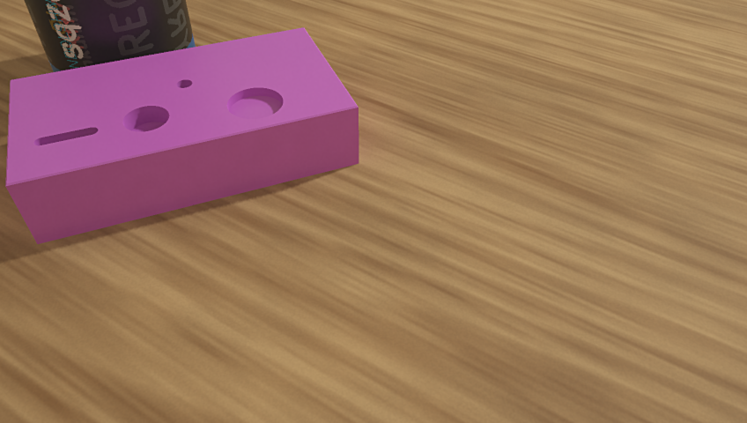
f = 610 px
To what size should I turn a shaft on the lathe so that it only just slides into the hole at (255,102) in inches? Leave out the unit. 0.8
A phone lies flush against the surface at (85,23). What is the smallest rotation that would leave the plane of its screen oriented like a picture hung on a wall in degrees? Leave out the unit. 0
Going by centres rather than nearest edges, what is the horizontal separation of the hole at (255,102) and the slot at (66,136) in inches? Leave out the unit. 2.6
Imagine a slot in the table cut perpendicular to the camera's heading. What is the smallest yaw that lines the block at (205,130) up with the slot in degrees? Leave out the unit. 22
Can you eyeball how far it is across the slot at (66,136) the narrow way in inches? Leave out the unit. 0.2
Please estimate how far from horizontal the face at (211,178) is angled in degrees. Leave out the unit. 90
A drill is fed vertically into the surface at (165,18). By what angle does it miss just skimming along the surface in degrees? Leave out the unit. 0
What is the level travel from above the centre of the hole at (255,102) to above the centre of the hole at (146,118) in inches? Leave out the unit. 1.5
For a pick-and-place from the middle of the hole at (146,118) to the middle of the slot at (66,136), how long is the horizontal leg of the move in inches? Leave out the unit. 1.1
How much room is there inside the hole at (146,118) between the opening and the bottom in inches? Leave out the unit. 0.3
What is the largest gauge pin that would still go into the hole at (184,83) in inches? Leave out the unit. 0.2
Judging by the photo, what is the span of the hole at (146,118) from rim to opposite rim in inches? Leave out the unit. 0.6
